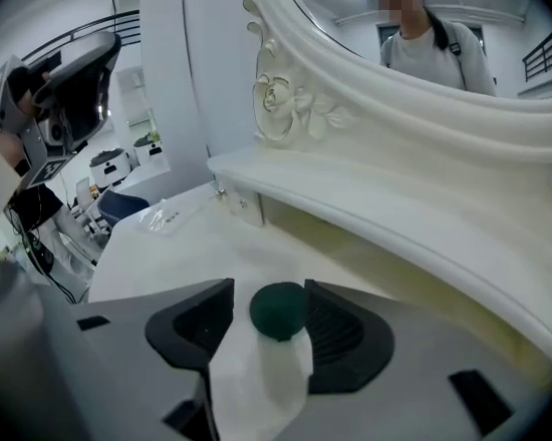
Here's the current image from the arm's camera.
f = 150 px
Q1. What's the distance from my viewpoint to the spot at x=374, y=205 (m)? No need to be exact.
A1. 0.10 meters.

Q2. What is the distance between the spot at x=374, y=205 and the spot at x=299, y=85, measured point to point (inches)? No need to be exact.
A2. 8 inches.

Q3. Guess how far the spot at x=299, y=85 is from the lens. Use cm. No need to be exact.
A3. 18 centimeters.

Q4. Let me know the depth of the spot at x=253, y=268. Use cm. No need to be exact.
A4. 18 centimeters.

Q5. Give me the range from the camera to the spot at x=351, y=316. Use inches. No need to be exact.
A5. 2 inches.

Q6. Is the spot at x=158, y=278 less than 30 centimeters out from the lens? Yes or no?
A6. Yes.

